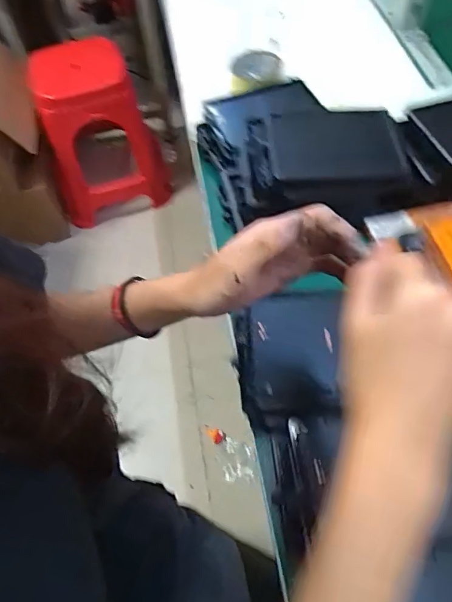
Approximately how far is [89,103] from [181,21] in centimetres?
46.1

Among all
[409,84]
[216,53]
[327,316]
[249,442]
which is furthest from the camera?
[249,442]

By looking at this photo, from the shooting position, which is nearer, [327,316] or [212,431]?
[327,316]

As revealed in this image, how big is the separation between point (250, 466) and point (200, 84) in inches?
37.20

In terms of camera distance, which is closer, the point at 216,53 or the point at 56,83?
the point at 216,53

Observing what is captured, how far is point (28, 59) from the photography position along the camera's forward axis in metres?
1.369

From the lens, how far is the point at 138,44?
2237 millimetres

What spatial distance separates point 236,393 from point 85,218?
0.820 metres

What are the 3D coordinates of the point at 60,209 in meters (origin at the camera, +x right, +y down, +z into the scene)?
(-0.503, -0.278, 1.384)

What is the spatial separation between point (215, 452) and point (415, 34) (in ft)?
3.348

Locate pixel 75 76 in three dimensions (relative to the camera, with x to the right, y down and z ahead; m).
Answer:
(-0.441, -0.660, 1.338)

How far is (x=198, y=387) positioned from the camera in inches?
51.12

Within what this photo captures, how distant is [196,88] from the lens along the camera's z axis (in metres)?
1.084

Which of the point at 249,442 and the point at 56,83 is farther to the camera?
the point at 56,83

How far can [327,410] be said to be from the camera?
44.2 centimetres

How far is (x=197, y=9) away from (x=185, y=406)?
97.4 centimetres

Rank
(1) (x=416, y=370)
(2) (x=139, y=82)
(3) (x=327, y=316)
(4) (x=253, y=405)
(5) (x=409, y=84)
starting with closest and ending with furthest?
(1) (x=416, y=370) < (4) (x=253, y=405) < (3) (x=327, y=316) < (5) (x=409, y=84) < (2) (x=139, y=82)

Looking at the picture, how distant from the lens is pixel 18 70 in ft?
4.444

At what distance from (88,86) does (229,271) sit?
1.244 m

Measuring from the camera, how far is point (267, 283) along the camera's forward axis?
356 millimetres

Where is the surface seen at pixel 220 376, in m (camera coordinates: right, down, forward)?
(-0.016, 0.215, 1.295)

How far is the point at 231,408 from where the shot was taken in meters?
1.251

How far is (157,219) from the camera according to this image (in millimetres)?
1723
